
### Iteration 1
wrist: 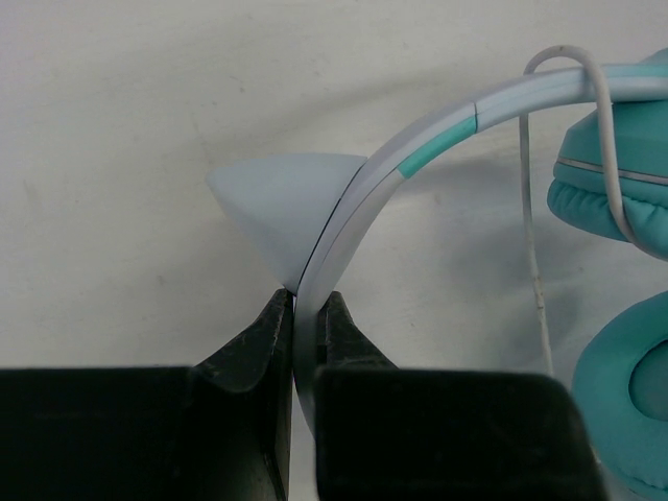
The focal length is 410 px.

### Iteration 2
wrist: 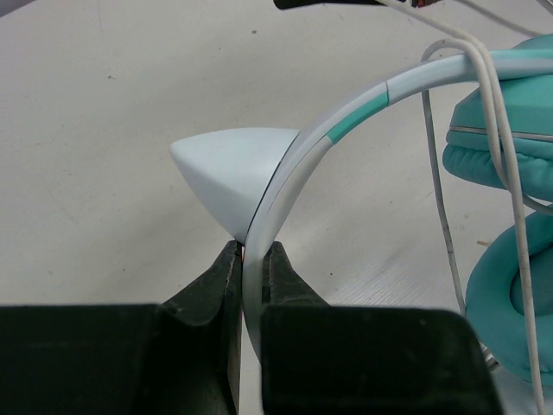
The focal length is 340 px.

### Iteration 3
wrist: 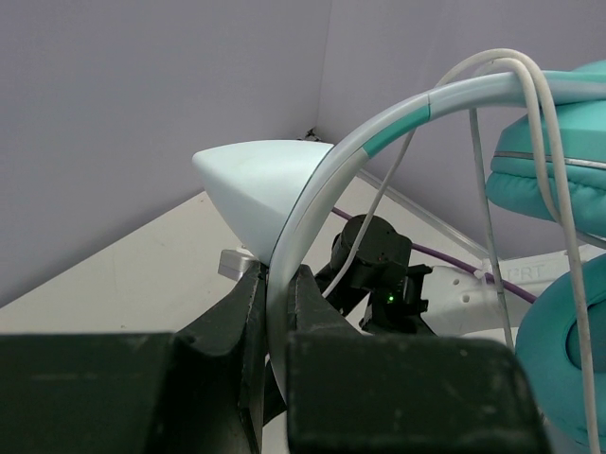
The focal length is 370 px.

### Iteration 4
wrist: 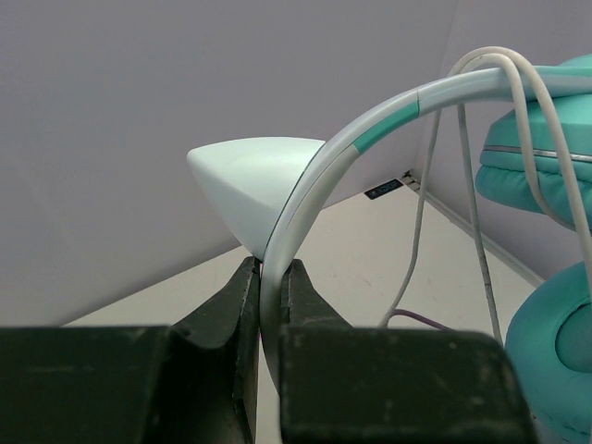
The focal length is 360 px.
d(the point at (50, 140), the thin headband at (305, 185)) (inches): 20.7
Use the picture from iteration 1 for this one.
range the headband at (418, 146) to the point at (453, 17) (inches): 6.4
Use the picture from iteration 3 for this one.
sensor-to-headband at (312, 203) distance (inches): 4.6
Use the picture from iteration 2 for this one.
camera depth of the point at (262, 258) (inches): 4.8
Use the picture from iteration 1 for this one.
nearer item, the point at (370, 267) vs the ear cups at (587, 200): ear cups at (587, 200)
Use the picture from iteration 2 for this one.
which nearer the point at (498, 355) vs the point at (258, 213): point at (258, 213)
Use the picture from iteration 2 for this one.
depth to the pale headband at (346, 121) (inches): 4.5
